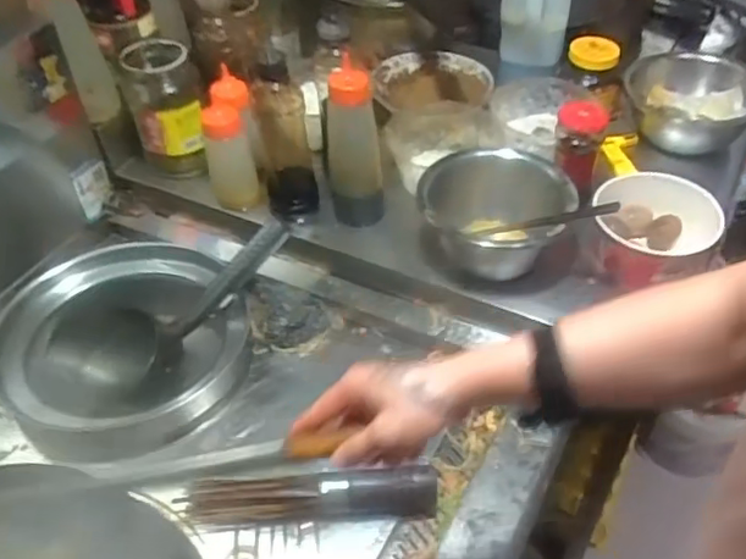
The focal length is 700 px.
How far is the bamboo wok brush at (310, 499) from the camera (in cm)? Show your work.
Opposite edges: (184, 501), (438, 490)
Real size across the line of sight ≈ 28.3 cm
Size in pixels = √((438 - 184)² + (501 - 490)²) = 254 px
Depth = focal length · real size / size in pixels = 700 · 28.3 / 254 = 78.0 cm
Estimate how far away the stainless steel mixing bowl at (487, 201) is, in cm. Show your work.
Opposite edges: (416, 205), (578, 205)
Real size across the line of sight ≈ 21.0 cm
Size in pixels = 578 - 416 = 162 px
Depth = focal length · real size / size in pixels = 700 · 21.0 / 162 = 90.7 cm
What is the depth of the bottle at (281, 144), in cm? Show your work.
Opposite edges: (268, 45), (298, 220)
Real size across the line of sight ≈ 23.3 cm
Size in pixels = √((298 - 268)² + (220 - 45)²) = 178 px
Depth = focal length · real size / size in pixels = 700 · 23.3 / 178 = 91.6 cm
